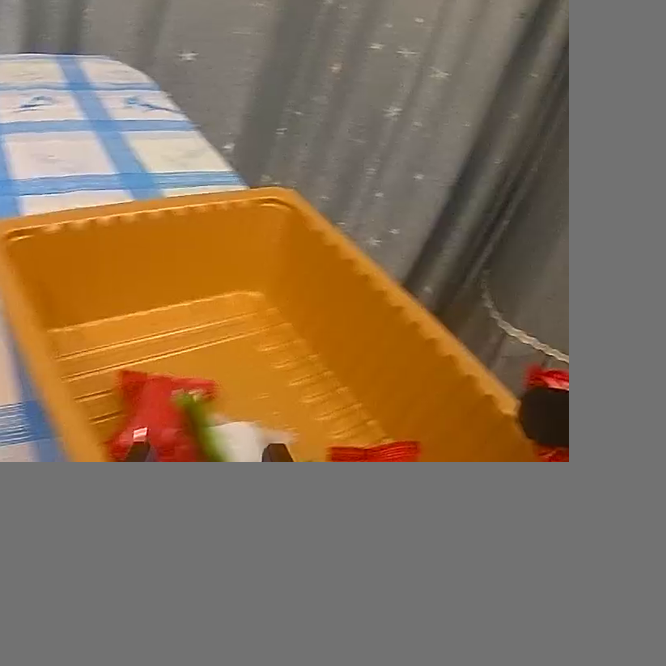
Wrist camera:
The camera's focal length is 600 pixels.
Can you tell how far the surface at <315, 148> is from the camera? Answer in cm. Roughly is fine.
~114 centimeters

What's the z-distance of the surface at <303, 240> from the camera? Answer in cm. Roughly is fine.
~39 centimeters

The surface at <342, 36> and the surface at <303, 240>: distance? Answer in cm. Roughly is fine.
~72 centimeters

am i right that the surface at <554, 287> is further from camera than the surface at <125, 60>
Yes

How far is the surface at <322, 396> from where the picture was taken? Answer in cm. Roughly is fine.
~35 centimeters

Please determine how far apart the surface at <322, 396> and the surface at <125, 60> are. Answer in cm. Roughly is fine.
~63 centimeters

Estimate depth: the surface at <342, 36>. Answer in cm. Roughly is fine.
~102 centimeters

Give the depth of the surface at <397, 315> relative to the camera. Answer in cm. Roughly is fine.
~34 centimeters

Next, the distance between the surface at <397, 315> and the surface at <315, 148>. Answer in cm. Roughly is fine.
~83 centimeters

